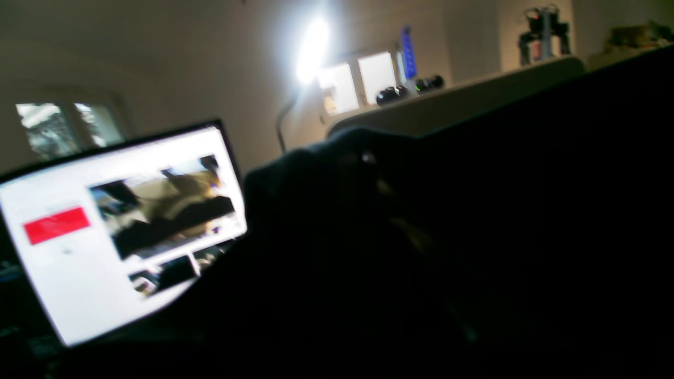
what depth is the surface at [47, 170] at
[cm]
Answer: 50
